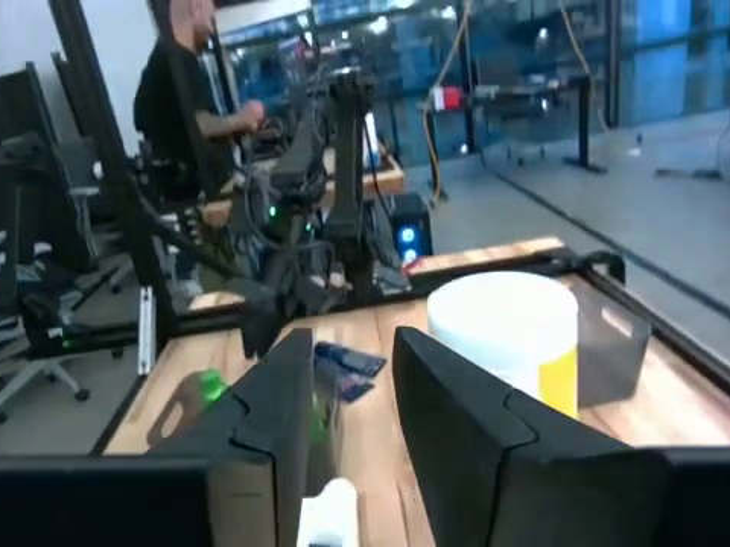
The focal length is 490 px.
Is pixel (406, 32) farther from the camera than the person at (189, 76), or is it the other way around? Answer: Pixel (406, 32).
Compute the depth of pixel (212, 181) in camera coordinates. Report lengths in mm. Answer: Approx. 2014 millimetres.
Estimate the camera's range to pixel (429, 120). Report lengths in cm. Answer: Approx. 453.0 centimetres.
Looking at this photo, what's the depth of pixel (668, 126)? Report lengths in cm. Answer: Approx. 469.7 centimetres.
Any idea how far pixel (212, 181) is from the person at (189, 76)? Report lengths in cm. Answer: Approx. 41.5 centimetres.
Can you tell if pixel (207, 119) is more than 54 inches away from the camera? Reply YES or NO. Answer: YES.
